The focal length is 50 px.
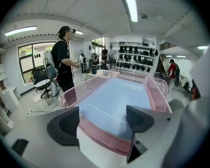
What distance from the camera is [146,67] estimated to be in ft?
7.02

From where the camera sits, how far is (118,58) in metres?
2.58

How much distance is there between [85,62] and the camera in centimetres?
335.2

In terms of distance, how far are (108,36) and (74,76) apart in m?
3.58

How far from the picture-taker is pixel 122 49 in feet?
7.57

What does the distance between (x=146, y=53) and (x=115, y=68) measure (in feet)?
5.77

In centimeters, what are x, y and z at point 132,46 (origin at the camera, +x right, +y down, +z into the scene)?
(127.1, -173.4, 195.1)

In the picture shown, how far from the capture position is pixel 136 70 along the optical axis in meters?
2.37

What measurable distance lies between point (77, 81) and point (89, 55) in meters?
3.42

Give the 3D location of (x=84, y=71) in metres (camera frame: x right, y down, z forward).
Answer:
(-1.571, -0.964, 3.763)

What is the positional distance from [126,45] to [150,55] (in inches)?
48.73

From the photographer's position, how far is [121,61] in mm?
2520

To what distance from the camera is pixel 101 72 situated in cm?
146.1

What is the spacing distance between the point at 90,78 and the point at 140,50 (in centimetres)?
268.8

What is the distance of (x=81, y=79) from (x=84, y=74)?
0.94 metres

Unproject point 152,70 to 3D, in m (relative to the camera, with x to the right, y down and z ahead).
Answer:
(2.437, -0.674, 2.146)

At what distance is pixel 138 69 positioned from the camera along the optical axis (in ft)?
7.55

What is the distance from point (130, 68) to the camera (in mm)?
2481
